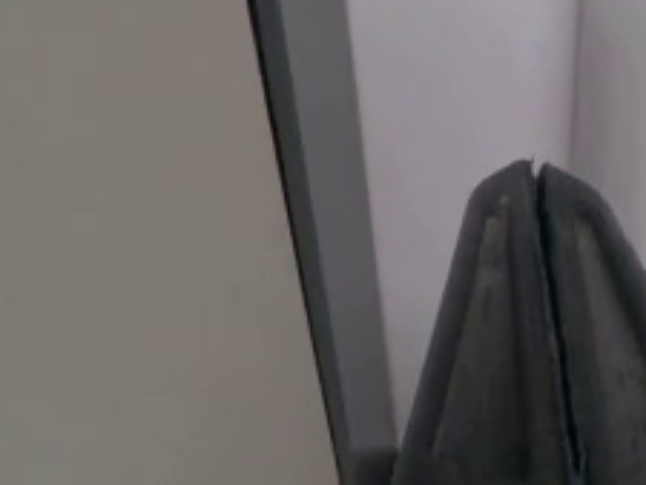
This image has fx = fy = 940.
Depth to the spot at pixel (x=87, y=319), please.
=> 17.9 in
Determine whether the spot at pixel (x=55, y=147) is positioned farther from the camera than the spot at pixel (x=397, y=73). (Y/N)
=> N
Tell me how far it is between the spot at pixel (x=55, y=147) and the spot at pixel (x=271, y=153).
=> 3.3 in
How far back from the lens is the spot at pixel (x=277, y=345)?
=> 18.1 in
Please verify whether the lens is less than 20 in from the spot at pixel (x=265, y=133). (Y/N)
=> Y
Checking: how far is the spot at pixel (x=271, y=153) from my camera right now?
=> 15.3 in
